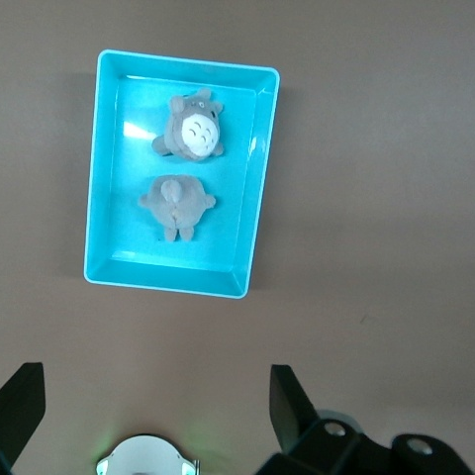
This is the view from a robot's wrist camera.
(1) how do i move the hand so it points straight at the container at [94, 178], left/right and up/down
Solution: 11.4 cm to the left, 11.8 cm up
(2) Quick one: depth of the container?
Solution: 54.7 cm
